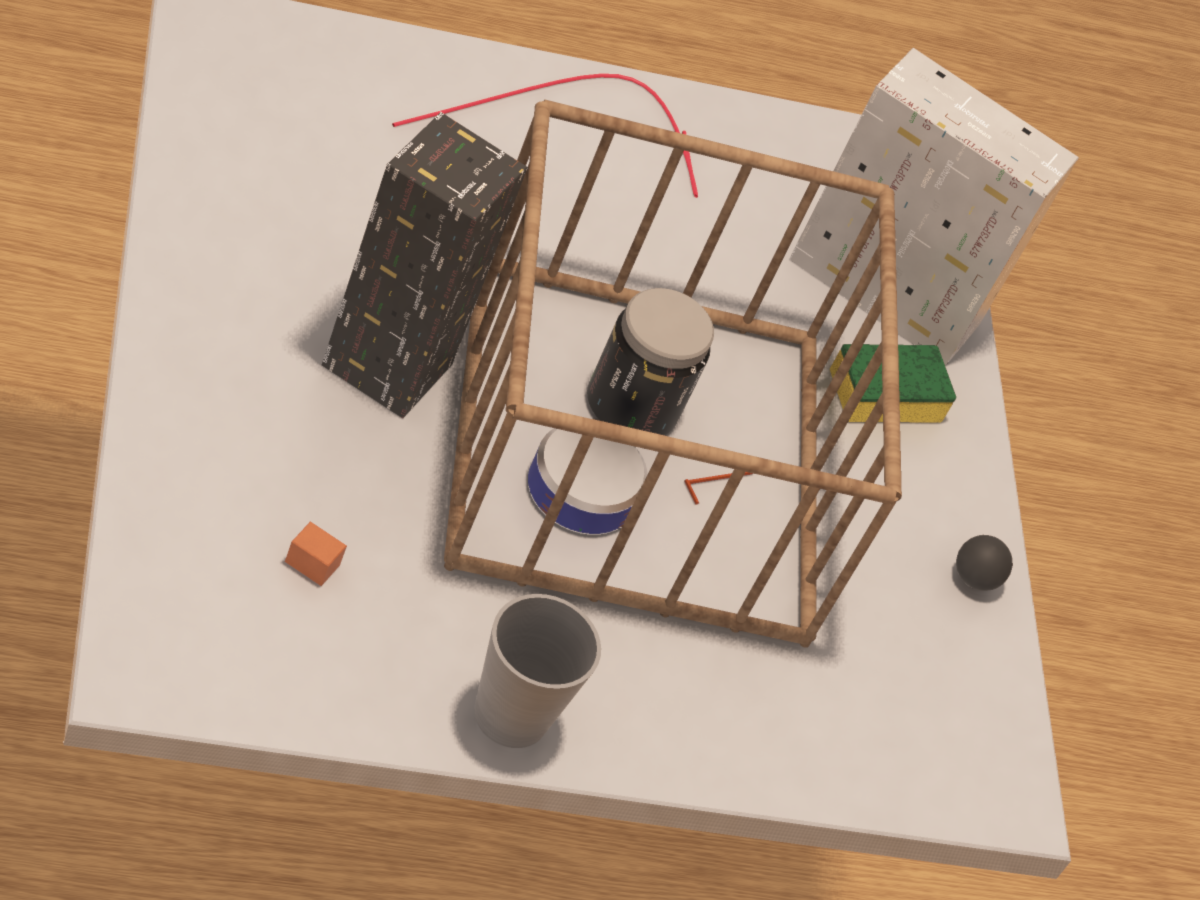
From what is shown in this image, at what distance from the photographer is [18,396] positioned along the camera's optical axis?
3.07 metres

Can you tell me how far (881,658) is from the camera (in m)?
2.05

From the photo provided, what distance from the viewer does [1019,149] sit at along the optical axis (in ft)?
6.98

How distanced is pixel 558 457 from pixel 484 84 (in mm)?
420

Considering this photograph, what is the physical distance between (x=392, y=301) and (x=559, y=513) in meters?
0.20

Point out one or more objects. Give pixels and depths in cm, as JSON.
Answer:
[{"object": "ball", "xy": [984, 562], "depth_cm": 208.4}, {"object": "can", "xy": [593, 485], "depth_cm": 202.4}]

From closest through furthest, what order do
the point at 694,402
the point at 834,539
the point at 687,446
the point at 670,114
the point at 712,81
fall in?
the point at 687,446
the point at 834,539
the point at 694,402
the point at 670,114
the point at 712,81

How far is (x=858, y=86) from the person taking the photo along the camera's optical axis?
380.2 centimetres

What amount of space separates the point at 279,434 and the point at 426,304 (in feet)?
0.50

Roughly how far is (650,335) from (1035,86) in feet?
6.58

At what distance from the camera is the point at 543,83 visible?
2.32 m

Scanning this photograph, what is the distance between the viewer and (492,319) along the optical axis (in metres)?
2.07

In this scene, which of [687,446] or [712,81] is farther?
[712,81]

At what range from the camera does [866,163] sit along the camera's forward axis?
2177 millimetres

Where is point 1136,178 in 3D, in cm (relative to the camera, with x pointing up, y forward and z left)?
(37.8, 384.9, -74.7)

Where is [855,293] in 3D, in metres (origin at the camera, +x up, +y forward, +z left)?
(0.119, 2.100, -0.194)

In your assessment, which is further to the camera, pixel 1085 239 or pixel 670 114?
pixel 1085 239

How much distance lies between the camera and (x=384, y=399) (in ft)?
6.74
